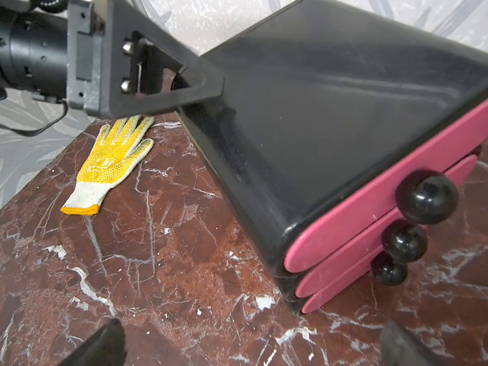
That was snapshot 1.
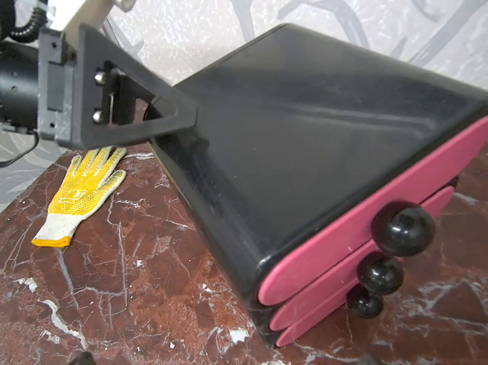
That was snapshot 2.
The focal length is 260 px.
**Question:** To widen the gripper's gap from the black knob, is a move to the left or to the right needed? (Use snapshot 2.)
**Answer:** left

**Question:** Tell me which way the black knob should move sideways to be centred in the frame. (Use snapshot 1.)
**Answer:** left

